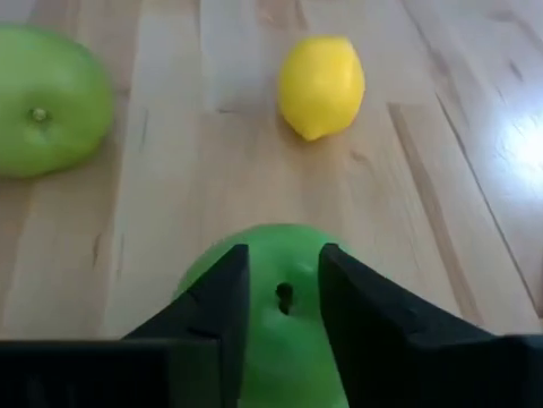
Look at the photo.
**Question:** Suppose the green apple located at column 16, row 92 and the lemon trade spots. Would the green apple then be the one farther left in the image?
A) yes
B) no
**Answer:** B) no

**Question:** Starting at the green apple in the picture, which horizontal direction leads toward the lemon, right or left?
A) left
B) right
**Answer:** B) right

